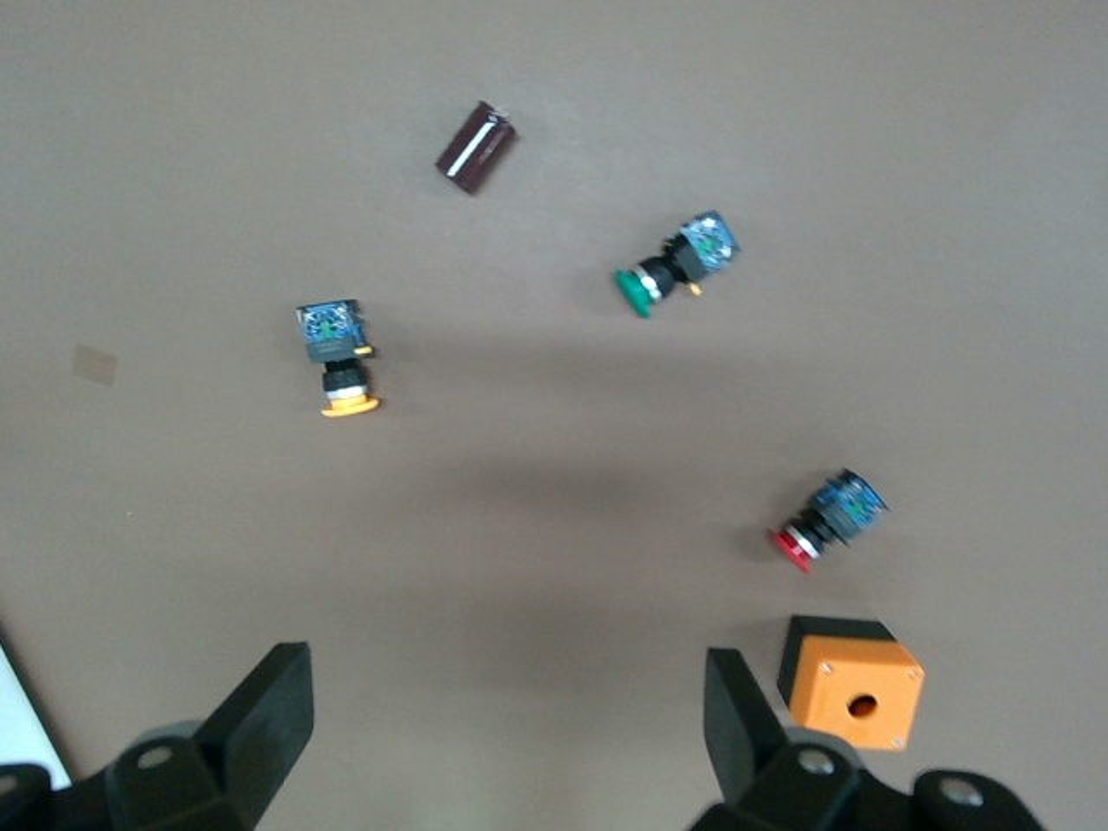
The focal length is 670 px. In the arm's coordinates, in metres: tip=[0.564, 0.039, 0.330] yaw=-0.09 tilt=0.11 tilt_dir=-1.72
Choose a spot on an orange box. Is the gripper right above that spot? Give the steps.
Orange box: at (850, 682)
Spot straight below the gripper: (541, 399)
Gap right in the picture ≈ 0.221 m
Gap up in the picture ≈ -0.201 m
Picture right, in the arm's axes = (cos(yaw), sin(yaw)) = (cos(-0.09), sin(-0.09)) = (0.996, -0.090)
Picture up, in the arm's axes = (-sin(yaw), cos(yaw)) = (0.090, 0.996)
Move = gap right × picture right + gap up × picture up = 0.221 × (0.996, -0.090) + (-0.201) × (0.090, 0.996) = (0.202, -0.220) m
Target = tip + move = (0.564, 0.039) + (0.202, -0.220) = (0.766, -0.181) m
Length of the move = √(0.202² + (-0.220)²) = 0.299 m
Lined up (within 0.02 m)? 0.299 ≥ 0.02, so no
